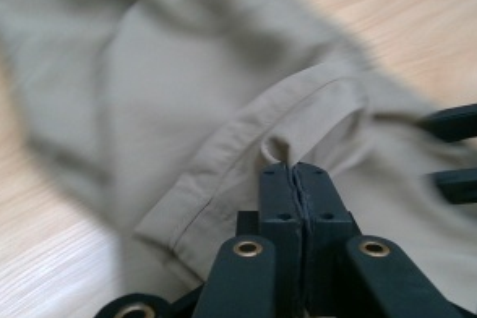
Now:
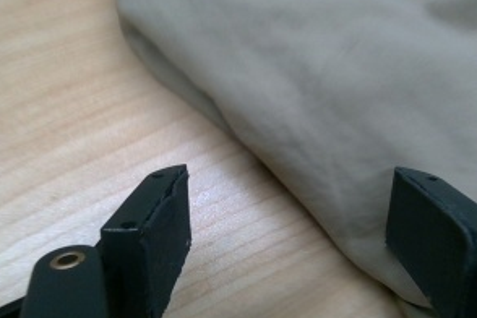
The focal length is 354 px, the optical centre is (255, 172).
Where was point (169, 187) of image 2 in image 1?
on the gripper
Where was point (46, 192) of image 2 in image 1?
out of view
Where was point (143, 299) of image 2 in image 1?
on the gripper
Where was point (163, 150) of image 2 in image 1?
hidden
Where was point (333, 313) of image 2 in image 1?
out of view
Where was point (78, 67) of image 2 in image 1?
[5, 241]
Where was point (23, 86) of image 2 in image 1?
out of view
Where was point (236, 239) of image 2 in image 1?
out of view
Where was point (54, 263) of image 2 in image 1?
on the gripper
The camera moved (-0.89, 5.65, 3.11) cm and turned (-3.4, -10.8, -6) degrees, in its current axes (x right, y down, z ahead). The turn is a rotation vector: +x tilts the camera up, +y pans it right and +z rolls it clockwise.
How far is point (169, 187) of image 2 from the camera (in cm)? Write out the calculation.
Match in image 1: it moves with the camera, so can't triangulate
Depth ≈ 8.3 cm
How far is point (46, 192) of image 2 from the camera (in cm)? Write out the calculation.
Match in image 1: out of view, so can't triangulate
Depth ≈ 12.4 cm
